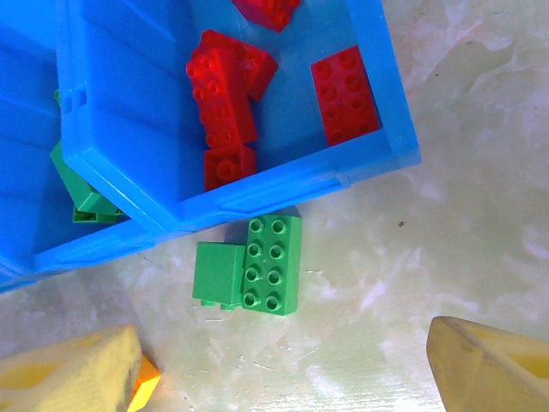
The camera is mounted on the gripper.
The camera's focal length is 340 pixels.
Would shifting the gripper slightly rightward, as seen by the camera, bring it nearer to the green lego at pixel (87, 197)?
No.
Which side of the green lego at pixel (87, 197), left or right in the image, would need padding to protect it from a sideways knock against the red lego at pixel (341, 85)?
Right.
